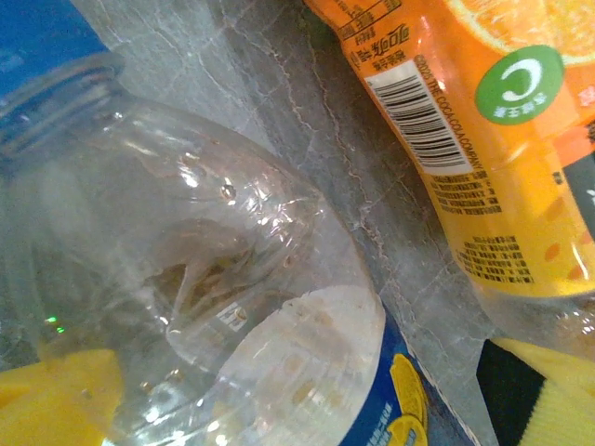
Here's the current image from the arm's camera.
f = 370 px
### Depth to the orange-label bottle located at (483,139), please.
About 3.4 inches.

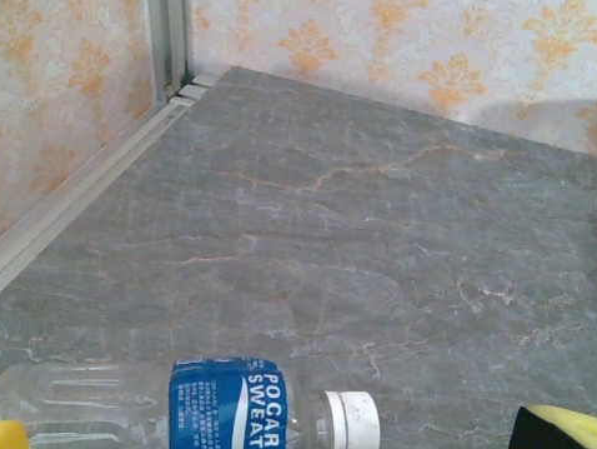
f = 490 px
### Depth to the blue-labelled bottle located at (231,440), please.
About 7.2 inches.

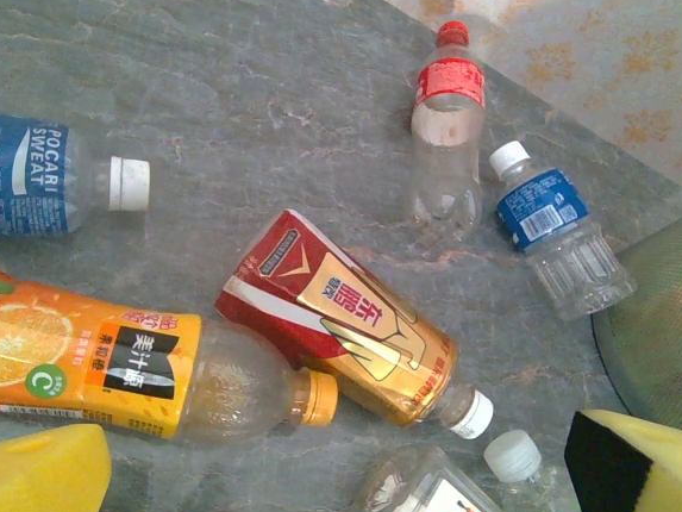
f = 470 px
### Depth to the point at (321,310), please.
About 10.0 inches.

